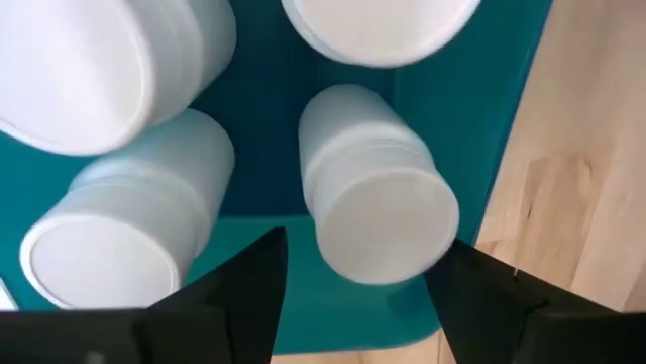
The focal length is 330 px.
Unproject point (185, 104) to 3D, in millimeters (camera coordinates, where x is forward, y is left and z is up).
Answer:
(78, 34, 20)

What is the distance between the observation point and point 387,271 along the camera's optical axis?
8.4cm

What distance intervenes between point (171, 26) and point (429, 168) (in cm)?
6.3

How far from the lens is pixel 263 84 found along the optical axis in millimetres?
130

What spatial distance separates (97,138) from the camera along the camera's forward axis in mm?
62

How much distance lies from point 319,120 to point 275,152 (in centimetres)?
4.3

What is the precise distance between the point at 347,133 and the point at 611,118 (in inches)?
5.62

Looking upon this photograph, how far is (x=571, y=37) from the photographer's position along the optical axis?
13.1 cm

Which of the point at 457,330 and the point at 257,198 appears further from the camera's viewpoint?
the point at 257,198

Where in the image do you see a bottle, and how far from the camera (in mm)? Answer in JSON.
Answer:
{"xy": [375, 197], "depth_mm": 75}

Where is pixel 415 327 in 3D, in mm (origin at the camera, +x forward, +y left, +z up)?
(113, -31, -48)

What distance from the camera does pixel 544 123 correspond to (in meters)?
0.149

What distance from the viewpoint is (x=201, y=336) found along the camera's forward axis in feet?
0.158

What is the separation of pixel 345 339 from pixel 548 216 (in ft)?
0.445

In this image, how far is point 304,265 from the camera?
0.135 meters

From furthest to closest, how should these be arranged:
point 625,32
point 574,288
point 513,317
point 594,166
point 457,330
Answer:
point 574,288
point 594,166
point 625,32
point 457,330
point 513,317

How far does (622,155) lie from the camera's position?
161 mm

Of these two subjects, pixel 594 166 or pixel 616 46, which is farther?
pixel 594 166
